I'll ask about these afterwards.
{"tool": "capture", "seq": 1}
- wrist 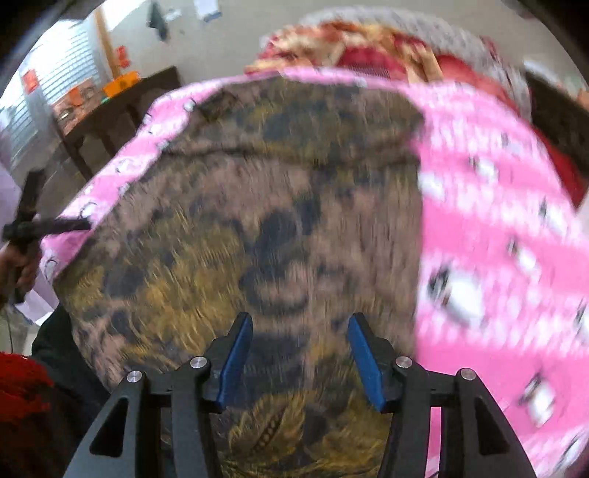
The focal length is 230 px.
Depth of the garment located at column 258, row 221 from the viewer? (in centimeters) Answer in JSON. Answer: {"result_cm": 19.3}
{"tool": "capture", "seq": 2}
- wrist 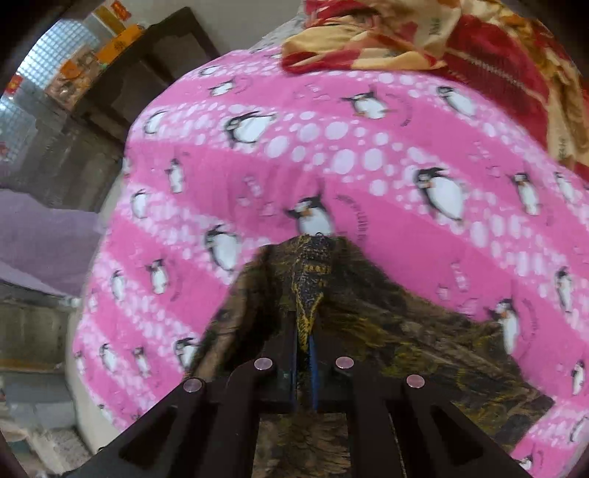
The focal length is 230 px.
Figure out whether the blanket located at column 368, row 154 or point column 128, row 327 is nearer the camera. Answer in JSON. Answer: {"result": "blanket located at column 368, row 154"}
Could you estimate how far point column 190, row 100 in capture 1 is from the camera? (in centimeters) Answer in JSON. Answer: {"result_cm": 40.8}
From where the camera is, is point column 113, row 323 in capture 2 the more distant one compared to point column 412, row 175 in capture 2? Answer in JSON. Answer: {"result": true}
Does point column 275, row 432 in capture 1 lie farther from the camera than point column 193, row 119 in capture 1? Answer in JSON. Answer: {"result": false}
